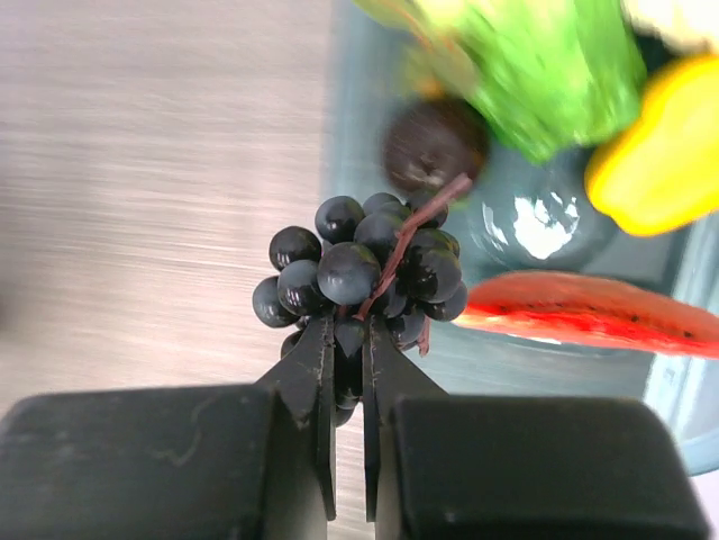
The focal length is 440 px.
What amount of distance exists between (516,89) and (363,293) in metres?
0.146

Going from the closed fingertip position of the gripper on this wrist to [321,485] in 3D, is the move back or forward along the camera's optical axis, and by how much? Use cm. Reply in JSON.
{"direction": "back", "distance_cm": 5.9}

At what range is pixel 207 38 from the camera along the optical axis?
0.332 m

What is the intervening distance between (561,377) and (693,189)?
16.2 centimetres

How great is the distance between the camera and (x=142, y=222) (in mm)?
387

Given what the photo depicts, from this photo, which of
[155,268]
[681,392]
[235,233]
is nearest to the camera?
[681,392]

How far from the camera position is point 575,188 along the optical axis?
29.1 centimetres

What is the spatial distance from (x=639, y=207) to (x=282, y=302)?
0.206 m

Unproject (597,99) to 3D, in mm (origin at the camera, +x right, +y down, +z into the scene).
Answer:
(108, -77, 199)

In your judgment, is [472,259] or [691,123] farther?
[472,259]

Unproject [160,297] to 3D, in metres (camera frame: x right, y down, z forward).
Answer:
(-0.185, 0.026, 0.402)

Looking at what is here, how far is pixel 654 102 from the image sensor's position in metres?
0.216

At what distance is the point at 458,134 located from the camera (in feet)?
0.806

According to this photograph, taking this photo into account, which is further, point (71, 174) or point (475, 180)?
point (71, 174)

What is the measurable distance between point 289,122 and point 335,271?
0.244 m

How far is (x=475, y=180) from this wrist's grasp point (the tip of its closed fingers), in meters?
0.143

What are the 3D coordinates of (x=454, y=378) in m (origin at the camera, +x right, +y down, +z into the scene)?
(0.074, 0.086, 0.347)

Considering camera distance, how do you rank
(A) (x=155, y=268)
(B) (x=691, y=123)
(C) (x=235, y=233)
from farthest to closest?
(A) (x=155, y=268)
(C) (x=235, y=233)
(B) (x=691, y=123)

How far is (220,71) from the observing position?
13.21 inches

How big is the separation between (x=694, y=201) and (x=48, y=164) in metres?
0.493

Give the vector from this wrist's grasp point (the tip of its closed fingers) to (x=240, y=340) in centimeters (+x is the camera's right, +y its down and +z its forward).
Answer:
(-10.4, 4.5, 24.2)

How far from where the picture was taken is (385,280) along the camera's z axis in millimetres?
129

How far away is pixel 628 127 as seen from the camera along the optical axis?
22.4 centimetres

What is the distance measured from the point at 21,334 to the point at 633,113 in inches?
22.49

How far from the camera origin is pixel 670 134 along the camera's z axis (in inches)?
8.39

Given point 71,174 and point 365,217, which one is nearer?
point 365,217

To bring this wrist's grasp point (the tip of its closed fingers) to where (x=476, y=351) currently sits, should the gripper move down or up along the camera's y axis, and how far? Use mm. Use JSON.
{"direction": "down", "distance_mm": 45}
